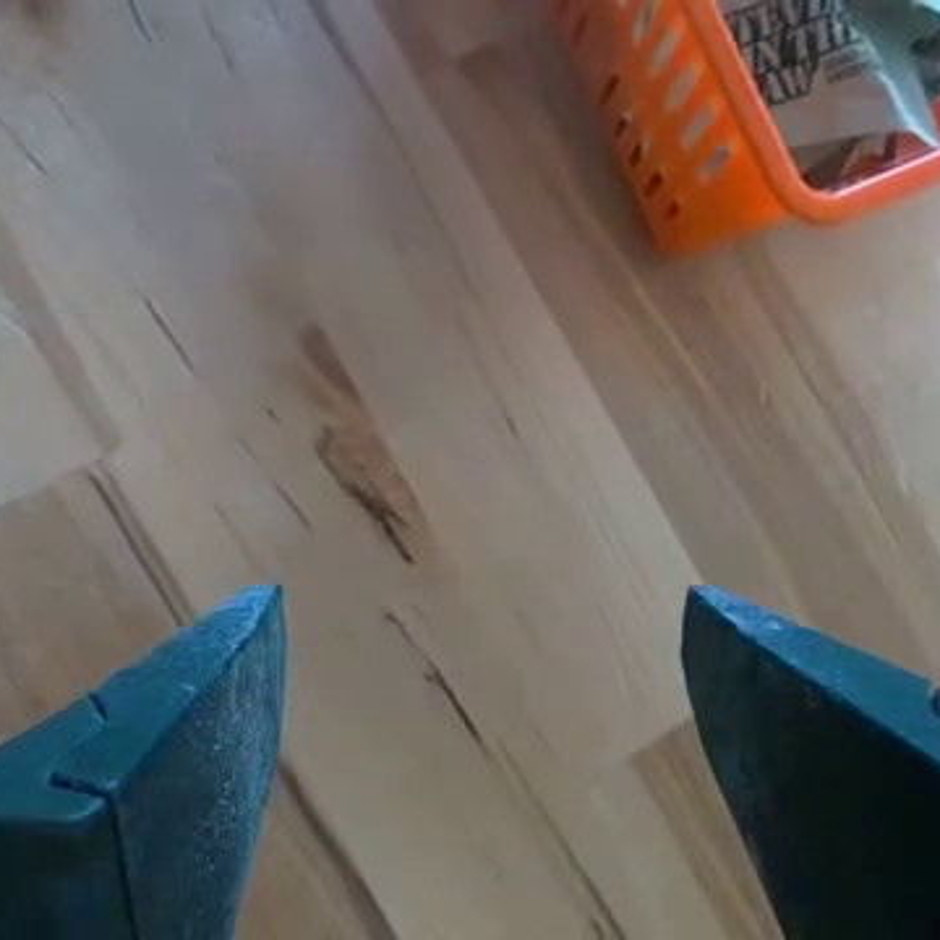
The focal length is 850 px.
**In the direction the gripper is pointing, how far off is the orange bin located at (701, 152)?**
About 5.8 cm along the axis.

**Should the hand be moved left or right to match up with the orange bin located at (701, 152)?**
I'm going with right.

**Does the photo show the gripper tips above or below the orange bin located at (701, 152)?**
The gripper tips appear below the orange bin located at (701, 152) in the photo.

